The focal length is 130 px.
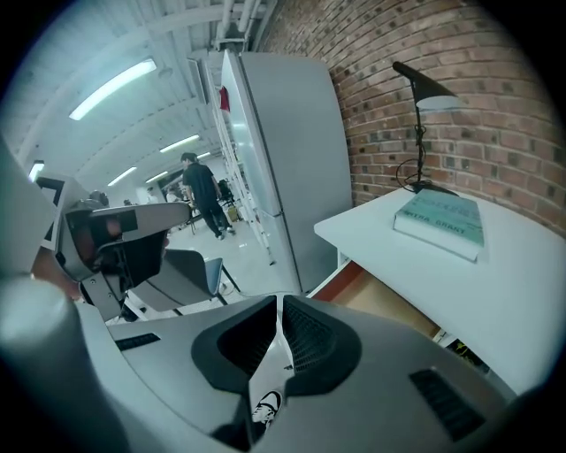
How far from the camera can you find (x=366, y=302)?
323 mm

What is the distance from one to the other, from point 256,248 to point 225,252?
1.715 feet

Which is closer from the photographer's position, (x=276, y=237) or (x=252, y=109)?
(x=252, y=109)

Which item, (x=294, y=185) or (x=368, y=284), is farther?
(x=294, y=185)

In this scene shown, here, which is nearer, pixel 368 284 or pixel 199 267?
pixel 368 284

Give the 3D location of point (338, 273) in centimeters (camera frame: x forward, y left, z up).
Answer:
(35.3, -16.5, -12.7)

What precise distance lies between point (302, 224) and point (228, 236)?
201.1 centimetres

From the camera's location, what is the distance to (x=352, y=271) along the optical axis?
0.37 meters

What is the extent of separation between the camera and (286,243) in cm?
72.2

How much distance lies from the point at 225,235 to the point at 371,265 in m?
2.59

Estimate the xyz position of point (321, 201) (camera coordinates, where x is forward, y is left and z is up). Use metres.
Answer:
(0.712, -0.228, 0.155)

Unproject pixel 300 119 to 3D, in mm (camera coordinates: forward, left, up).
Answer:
(517, -94, 516)

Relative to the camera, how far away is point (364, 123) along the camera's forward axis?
0.54 meters

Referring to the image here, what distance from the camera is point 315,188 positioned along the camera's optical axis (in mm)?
670

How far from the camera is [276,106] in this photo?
1.521 feet

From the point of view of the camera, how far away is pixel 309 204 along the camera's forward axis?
68.9cm

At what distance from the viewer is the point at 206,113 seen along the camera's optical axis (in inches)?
92.85

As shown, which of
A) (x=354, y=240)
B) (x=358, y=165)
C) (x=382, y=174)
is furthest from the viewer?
(x=358, y=165)

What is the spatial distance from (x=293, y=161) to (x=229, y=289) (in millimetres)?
1286

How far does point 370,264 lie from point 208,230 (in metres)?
3.43

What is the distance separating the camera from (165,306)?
20.53 inches

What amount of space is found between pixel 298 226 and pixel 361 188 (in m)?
0.49

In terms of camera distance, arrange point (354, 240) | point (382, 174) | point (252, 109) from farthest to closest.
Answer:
point (382, 174) → point (252, 109) → point (354, 240)
